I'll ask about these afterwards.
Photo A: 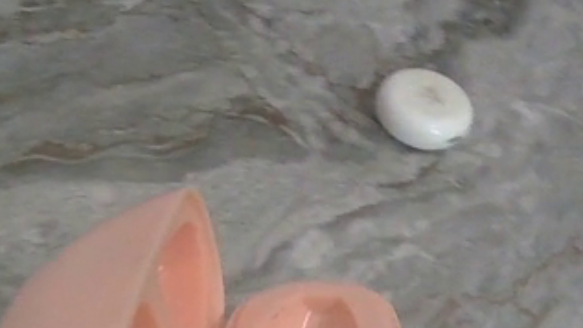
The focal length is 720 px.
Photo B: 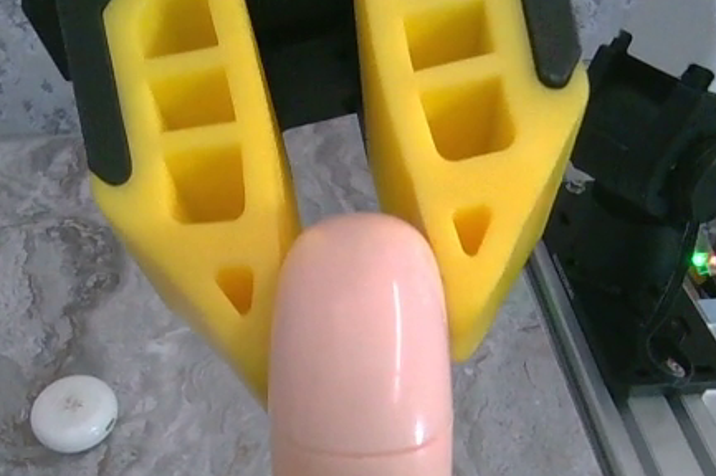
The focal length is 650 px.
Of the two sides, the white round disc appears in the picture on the left.
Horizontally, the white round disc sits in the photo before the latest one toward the right.
